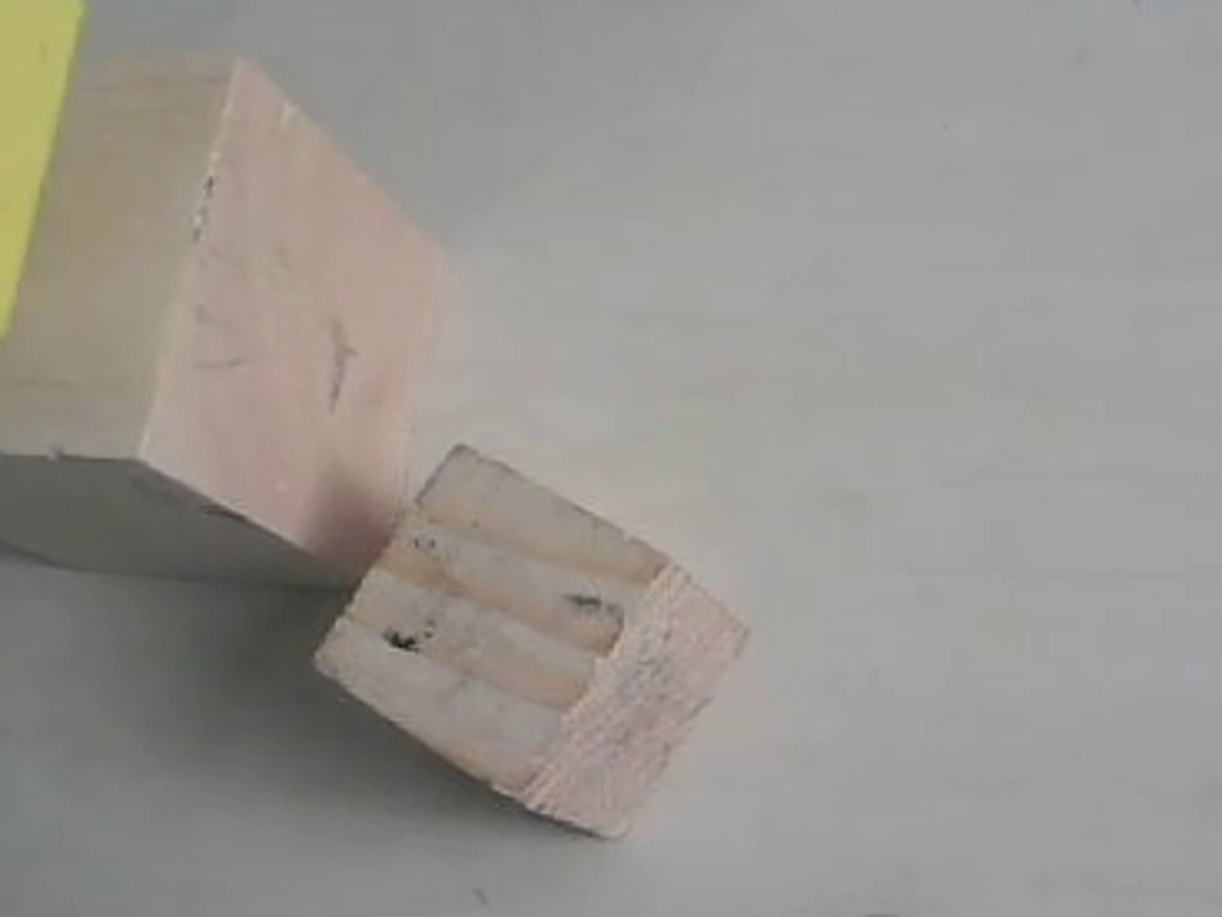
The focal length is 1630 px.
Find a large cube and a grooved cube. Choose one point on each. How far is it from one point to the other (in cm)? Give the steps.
Large cube: pixel (151, 327), depth ≈ 28.6 cm
Grooved cube: pixel (532, 639), depth ≈ 28.5 cm
Difference in the image plane ≈ 8.6 cm
Depth difference = 28.6 - 28.5 = 0.1 cm
Straight-line distance = √(difference in the image plane² + depth difference²) = √(8.6² + 0.1²) = 8.6 cm
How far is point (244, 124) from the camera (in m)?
0.300
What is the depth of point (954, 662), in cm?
31.6
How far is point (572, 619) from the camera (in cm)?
28.4
